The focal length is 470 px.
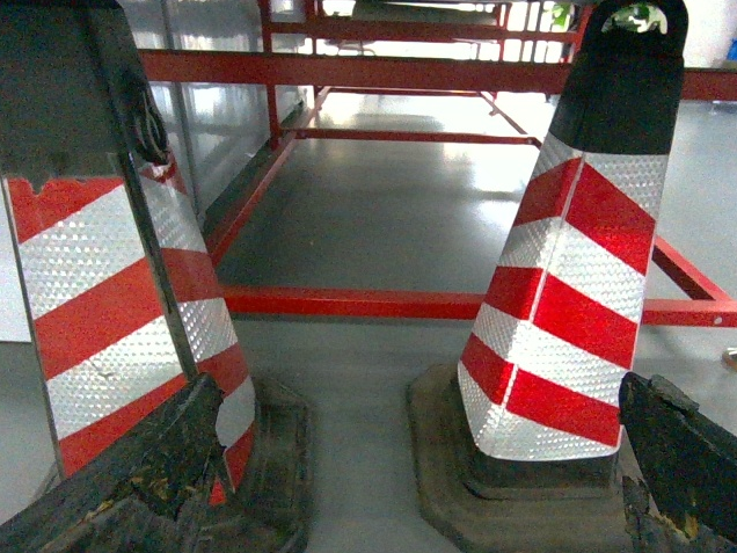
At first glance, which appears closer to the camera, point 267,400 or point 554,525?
point 554,525

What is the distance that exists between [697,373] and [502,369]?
62.2cm

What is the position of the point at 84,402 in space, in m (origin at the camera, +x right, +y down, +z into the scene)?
(-0.289, 0.129, 0.477)

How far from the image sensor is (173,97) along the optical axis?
1181 mm

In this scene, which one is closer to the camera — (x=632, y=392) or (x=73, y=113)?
(x=632, y=392)

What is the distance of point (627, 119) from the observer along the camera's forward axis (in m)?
0.46

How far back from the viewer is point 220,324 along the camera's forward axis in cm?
56.9

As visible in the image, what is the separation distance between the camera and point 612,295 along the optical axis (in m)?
0.53

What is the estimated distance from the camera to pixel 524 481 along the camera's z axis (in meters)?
0.64

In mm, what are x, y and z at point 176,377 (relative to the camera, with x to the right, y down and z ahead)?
(-194, 102, 475)

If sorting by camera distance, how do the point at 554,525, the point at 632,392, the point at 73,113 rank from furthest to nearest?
1. the point at 554,525
2. the point at 73,113
3. the point at 632,392

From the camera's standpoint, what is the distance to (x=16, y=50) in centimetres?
36.5

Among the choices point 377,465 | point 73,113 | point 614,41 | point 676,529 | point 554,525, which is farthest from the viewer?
point 377,465

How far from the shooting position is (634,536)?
0.10 m

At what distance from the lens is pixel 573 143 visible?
0.48m

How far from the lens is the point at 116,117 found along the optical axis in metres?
0.39

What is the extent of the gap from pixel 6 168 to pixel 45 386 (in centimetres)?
21.4

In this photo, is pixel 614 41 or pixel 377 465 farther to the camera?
pixel 377 465

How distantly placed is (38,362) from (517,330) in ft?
1.68

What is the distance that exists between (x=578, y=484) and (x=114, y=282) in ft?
2.10

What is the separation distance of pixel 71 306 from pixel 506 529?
58.3cm

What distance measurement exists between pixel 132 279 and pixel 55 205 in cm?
8.7

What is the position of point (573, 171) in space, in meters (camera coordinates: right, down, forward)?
(0.213, -0.110, 0.483)
